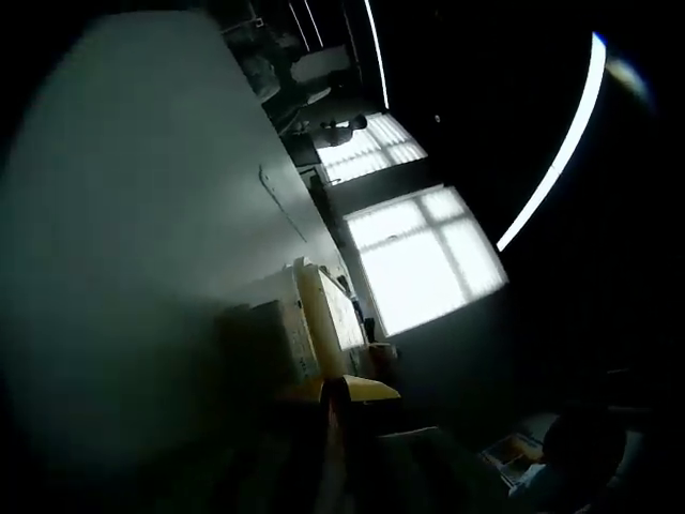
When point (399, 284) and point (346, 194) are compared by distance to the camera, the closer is point (399, 284).
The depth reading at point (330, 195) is 3.49 m.
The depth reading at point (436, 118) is 3.01 m.
